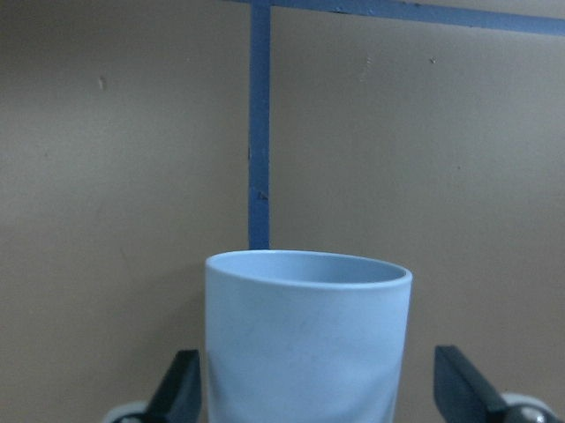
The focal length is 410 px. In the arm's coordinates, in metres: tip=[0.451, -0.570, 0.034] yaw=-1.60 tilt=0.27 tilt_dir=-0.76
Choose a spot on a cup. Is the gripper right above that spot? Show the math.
Cup: pixel (306, 325)
Spot straight below the gripper: (314, 360)
Error right in the picture ~ -0.010 m
Error up in the picture ~ 0.018 m
Picture right, in the arm's axes = (cos(yaw), sin(yaw)) = (cos(-1.60), sin(-1.60)) = (-0.029, -1.000)
Picture up, in the arm's axes = (-sin(yaw), cos(yaw)) = (1.000, -0.029)
Move = error right * picture right + error up * picture up = -0.010 * (-0.029, -1.000) + 0.018 * (1.000, -0.029) = (0.018, 0.009) m
New position = tip + move = (0.451, -0.570) + (0.018, 0.009) = (0.469, -0.561) m
Distance to move = sqrt(0.018**2 + 0.009**2) = 0.02012 m
Lined up (within 0.02 m)? 0.02012 >= 0.02, so no
